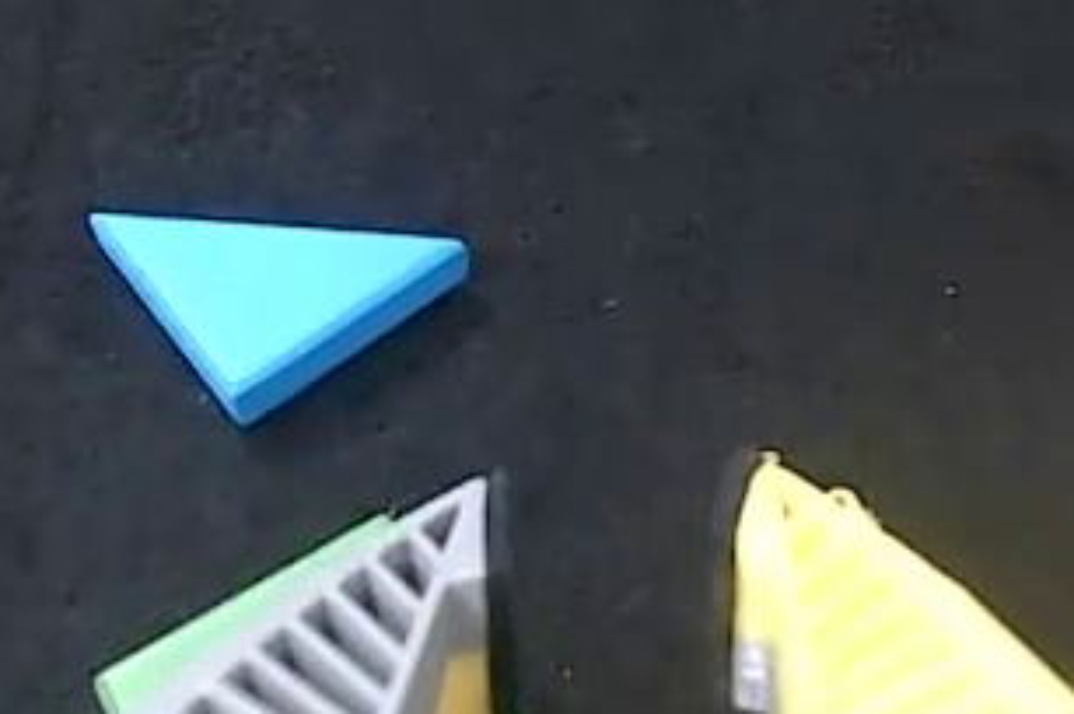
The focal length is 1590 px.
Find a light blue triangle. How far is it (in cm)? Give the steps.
Pixel: (267, 302)
Edge pixels: (268, 412), (281, 224)
Size in the image = √((281 - 268)² + (412 - 224)²) = 188 px
Physical size ≈ 2.1 cm
Distance from the camera = focal length × physical size / size in the image = 1590 × 2.1 / 188 = 17.8 cm
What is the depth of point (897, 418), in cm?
16.7
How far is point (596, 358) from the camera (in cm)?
17.0
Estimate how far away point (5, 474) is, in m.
0.164
